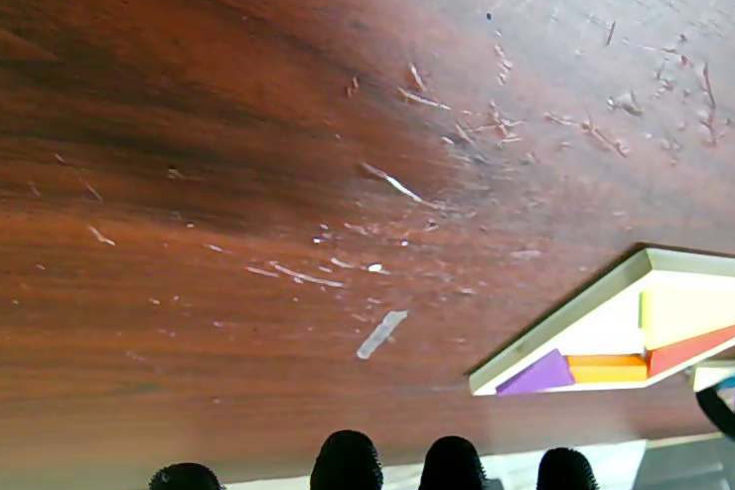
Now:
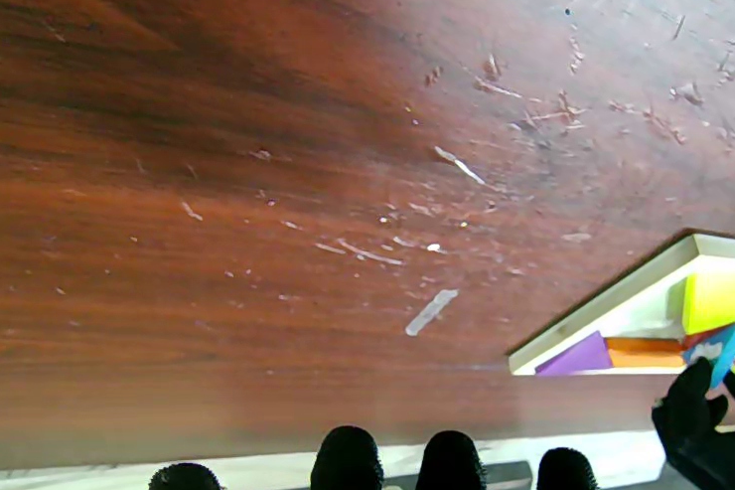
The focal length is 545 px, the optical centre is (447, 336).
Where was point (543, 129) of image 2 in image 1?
[478, 143]
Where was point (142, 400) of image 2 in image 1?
[80, 434]
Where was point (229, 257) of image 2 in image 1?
[152, 284]
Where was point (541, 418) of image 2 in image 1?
[509, 436]
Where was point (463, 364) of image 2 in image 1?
[422, 385]
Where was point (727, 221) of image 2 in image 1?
[679, 234]
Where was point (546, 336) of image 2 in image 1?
[505, 355]
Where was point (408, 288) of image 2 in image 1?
[353, 311]
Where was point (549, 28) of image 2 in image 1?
[471, 35]
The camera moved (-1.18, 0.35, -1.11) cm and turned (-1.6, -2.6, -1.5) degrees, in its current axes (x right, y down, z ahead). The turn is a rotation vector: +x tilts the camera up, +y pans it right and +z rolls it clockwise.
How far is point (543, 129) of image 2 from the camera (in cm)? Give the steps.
Same point in image 1: (478, 143)
Lens distortion: small
With the camera's turn undone = (478, 143) rotated by (1.6, 2.6, 1.5) degrees = (509, 126)
Parallax in x = 509 - 543 = -34 px
Pixels from centre = 509 - 447 = 62 px
Depth = (focal length · move right - pixels from centre · move ahead) / parallax = (545 · (-1.18) - 62 · (-1.11)) / (-34) = (-643.1 - (-68.82)) / (-34) = -574.28 / (-34) = 16.9 cm
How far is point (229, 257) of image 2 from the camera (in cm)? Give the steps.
Same point in image 1: (152, 284)
Lens distortion: small
With the camera's turn undone = (152, 284) rotated by (1.6, 2.6, 1.5) degrees = (184, 263)
Parallax in x = 184 - 229 = -45 px
Pixels from centre = 184 - 447 = -263 px
Depth = (focal length · move right - pixels from centre · move ahead) / parallax = (545 · (-1.18) - (-263) · (-1.11)) / (-45) = (-643.1 - 291.93) / (-45) = -935.03 / (-45) = 20.8 cm
